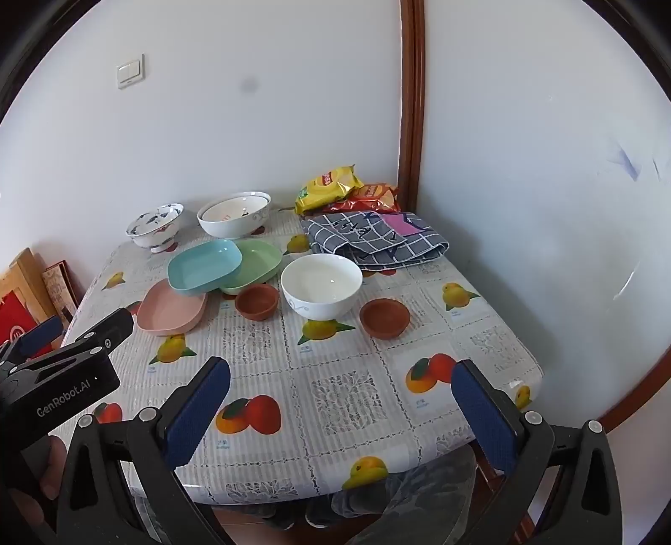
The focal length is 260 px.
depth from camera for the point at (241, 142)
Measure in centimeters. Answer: I'd estimate 64cm.
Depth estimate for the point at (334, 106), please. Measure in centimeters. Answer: 65cm from the camera.
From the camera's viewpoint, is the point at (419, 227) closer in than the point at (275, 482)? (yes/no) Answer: no
